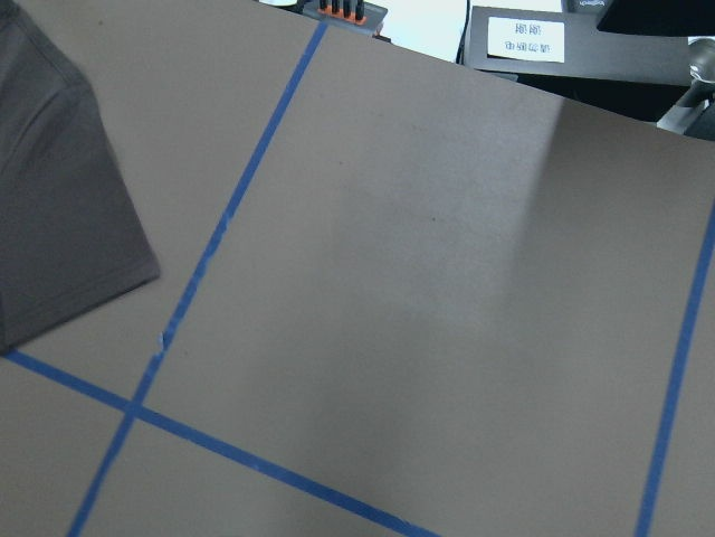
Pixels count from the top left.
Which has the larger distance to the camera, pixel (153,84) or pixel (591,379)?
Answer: pixel (153,84)
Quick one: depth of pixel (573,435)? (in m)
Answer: 0.408
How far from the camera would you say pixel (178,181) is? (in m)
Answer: 0.479
